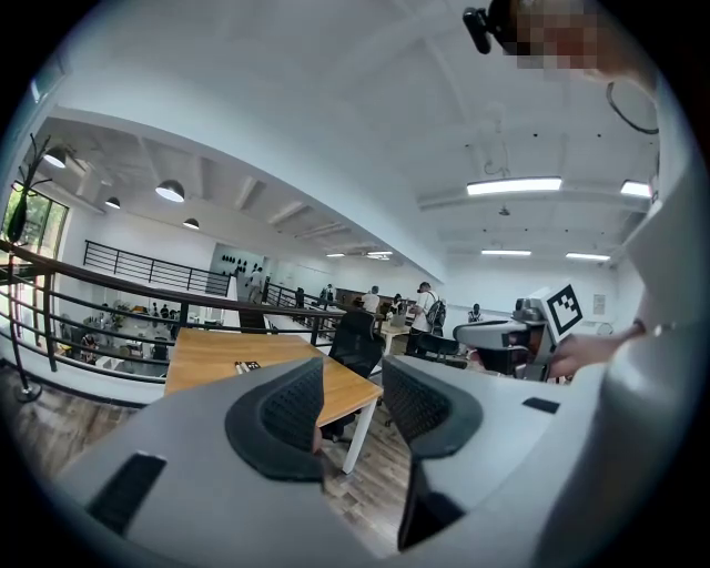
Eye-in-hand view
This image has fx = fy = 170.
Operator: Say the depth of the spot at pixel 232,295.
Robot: ~492.0 cm
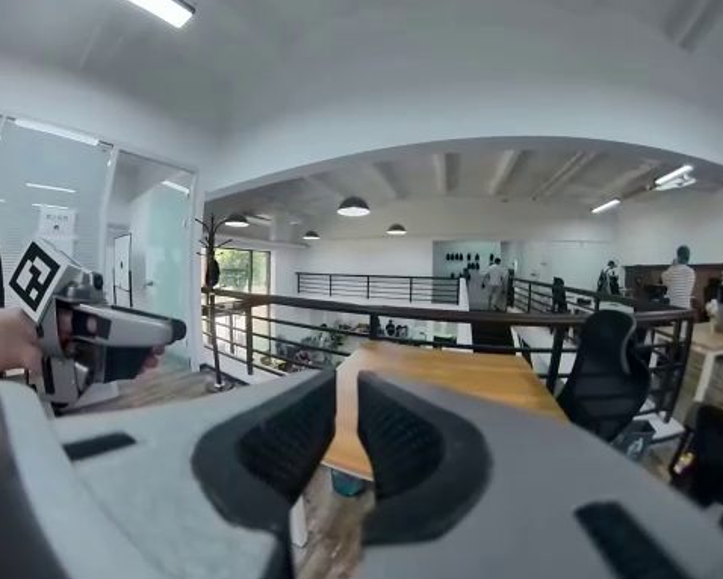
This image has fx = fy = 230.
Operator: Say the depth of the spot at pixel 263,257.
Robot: ~688.1 cm
